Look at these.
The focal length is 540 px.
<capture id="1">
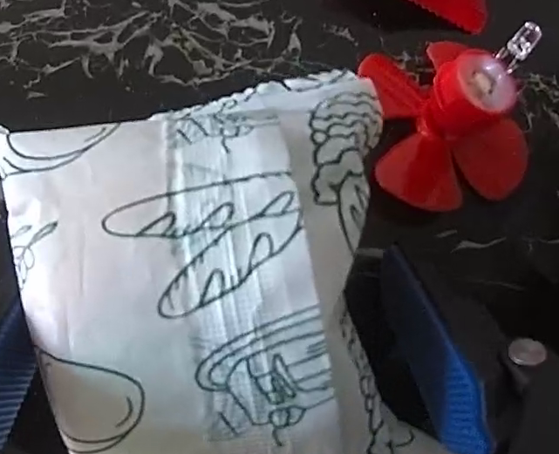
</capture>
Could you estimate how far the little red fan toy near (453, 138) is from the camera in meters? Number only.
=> 0.135
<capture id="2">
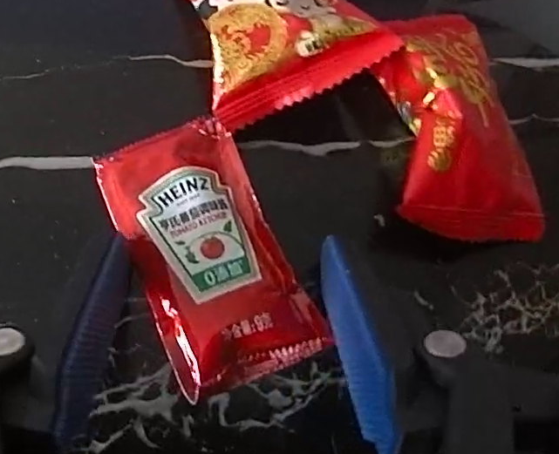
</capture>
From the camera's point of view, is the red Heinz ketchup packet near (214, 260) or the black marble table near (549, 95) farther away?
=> black marble table
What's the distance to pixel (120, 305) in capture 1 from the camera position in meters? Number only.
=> 0.089
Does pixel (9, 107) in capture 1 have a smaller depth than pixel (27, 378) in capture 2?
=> no
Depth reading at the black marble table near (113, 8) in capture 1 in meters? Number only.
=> 0.141
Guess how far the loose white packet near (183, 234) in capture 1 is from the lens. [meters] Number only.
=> 0.091
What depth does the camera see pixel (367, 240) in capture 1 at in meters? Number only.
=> 0.136
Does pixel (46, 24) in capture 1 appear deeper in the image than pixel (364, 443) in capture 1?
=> yes
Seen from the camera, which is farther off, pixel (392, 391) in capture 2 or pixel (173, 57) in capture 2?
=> pixel (173, 57) in capture 2
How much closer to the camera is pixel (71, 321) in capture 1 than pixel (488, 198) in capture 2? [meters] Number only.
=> 0.046
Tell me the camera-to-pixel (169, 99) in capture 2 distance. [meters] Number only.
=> 0.150
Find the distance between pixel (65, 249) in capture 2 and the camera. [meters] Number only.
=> 0.128
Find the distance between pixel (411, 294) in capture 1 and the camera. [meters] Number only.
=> 0.108
